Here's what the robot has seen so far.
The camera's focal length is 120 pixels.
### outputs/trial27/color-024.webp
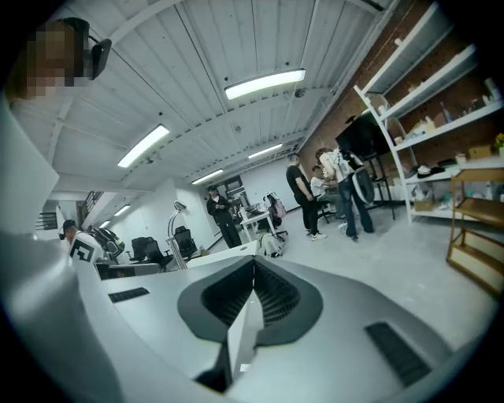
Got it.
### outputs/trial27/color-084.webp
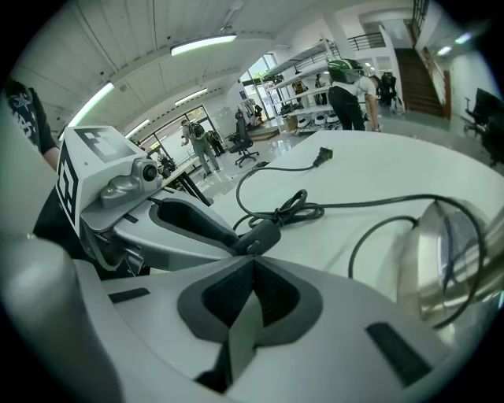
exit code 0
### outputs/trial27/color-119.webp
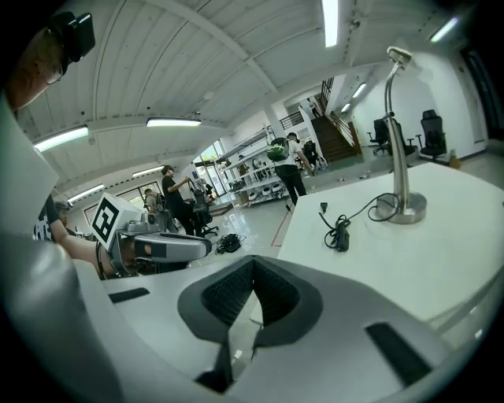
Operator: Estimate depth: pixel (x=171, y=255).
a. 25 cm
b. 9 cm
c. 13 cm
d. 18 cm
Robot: c
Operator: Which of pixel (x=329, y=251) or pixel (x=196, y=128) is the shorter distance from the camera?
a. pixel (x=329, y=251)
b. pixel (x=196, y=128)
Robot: a
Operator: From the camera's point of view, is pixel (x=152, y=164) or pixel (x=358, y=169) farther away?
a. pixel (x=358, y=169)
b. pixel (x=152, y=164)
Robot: b
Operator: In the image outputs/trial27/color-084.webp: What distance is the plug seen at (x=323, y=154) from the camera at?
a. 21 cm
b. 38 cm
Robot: a
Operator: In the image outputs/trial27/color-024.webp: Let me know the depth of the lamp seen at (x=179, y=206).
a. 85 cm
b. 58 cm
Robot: b
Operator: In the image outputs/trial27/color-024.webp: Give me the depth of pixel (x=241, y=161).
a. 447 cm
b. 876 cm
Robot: a
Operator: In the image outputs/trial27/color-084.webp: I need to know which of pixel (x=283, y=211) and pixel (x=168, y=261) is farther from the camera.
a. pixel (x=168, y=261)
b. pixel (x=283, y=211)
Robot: b
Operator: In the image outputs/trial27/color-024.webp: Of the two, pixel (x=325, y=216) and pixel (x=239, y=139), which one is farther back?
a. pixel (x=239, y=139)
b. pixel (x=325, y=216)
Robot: a
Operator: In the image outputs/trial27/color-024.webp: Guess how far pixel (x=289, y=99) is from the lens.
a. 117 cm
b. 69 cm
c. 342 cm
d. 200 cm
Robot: d
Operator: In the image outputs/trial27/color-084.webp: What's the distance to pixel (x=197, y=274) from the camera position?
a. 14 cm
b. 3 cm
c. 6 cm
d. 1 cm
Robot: c
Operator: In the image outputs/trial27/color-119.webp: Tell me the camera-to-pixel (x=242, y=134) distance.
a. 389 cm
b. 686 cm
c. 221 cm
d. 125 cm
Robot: a
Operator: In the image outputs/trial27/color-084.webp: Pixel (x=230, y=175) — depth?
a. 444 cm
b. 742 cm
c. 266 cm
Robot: c
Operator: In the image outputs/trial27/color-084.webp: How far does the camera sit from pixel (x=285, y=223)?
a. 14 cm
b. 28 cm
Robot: a
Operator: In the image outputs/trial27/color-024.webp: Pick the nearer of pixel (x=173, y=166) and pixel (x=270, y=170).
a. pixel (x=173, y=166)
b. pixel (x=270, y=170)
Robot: a
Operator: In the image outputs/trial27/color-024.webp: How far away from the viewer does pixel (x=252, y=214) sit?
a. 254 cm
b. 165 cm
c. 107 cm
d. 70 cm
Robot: a
